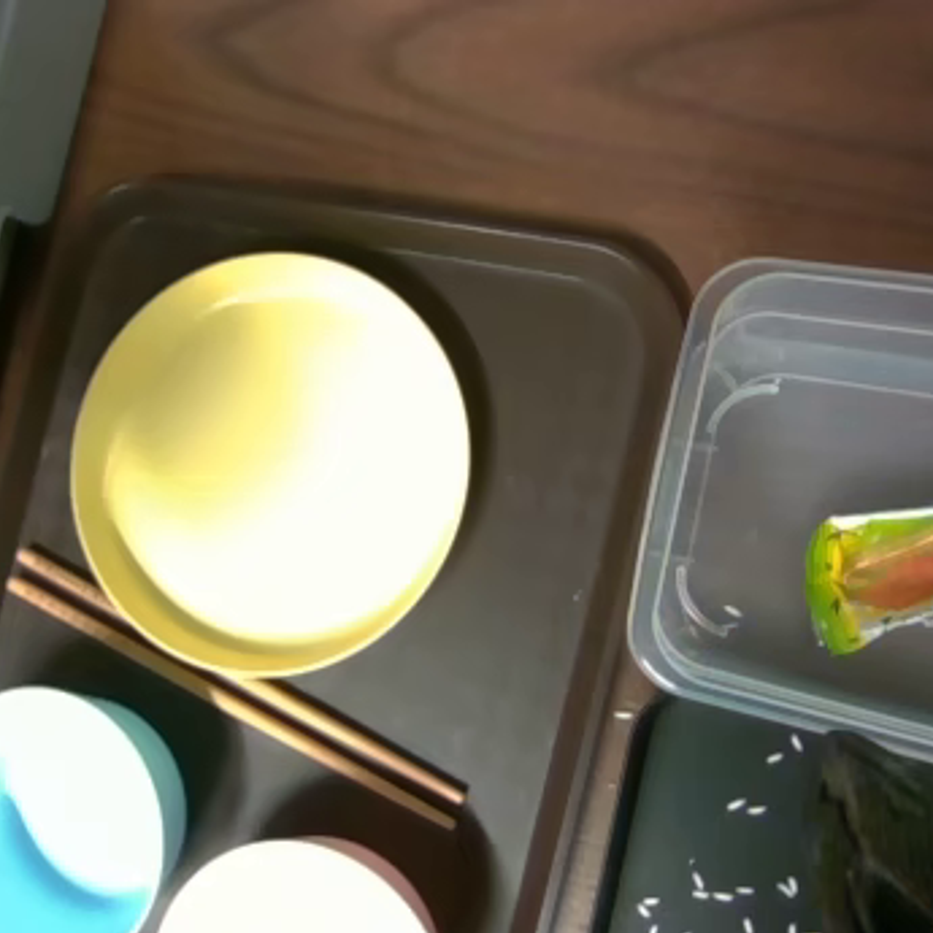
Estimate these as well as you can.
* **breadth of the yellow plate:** 18.6 centimeters.
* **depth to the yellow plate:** 40.2 centimeters.
